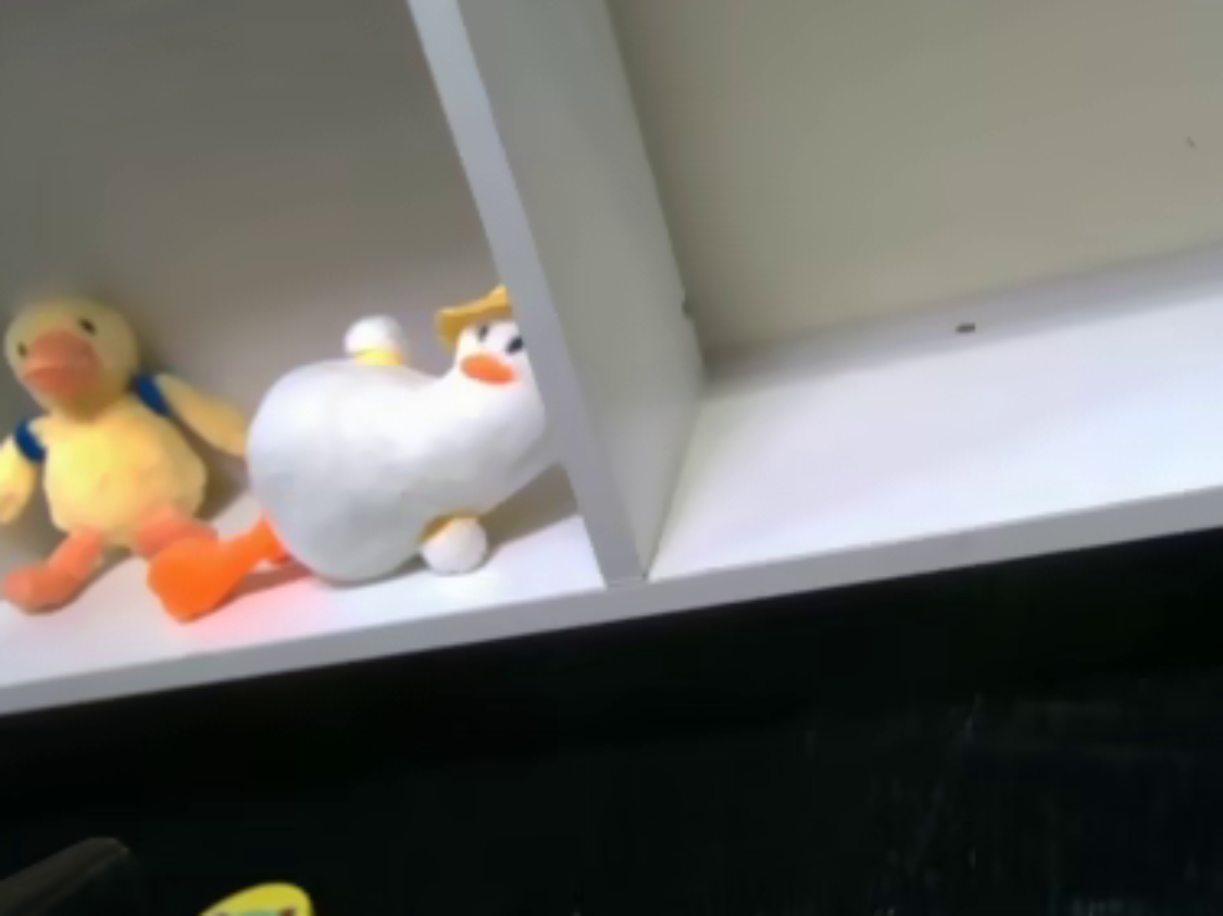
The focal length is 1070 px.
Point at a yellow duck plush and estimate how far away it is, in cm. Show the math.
Pixel: (109, 441)
Endpoints: (3, 447), (202, 480)
Size in pixels = sqrt((202 - 3)^2 + (480 - 447)^2) = 202 px
True size ≈ 8.6 cm
Distance from the camera = focal length * true size / size in pixels = 1070 * 8.6 / 202 = 45.6 cm
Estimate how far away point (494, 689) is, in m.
0.458
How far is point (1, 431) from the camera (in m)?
0.478
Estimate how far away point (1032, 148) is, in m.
0.427
